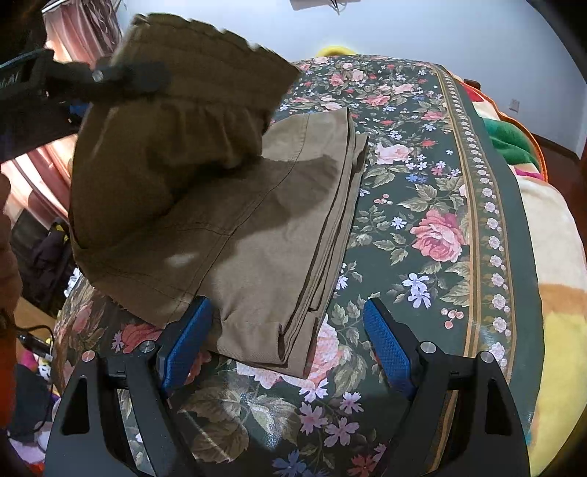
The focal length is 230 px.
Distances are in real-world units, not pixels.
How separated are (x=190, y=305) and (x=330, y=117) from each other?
0.995ft

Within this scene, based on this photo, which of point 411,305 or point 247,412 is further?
point 411,305

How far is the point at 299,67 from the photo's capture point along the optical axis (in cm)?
59.6

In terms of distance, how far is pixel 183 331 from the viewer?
3.18 inches

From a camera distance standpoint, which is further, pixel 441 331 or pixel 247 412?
pixel 441 331

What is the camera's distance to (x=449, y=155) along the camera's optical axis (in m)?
0.209

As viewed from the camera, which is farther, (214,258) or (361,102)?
(361,102)

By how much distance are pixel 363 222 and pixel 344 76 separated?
568 millimetres

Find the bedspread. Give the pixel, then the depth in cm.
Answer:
(422,191), 19.9 cm

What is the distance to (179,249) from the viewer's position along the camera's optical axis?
0.144 meters

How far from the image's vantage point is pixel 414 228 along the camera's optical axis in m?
0.173

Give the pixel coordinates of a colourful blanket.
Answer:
[558,257]

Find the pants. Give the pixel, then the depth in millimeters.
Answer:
(264,220), 166 millimeters

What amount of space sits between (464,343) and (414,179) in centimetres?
18.6

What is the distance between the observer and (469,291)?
11.3cm

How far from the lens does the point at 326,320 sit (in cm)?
12.6

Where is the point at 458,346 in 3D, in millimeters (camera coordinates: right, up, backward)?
(98, -58, -91)

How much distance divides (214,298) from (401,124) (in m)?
0.381

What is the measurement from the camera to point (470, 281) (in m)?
0.118

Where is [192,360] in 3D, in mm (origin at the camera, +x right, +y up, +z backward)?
(-39, -49, -80)
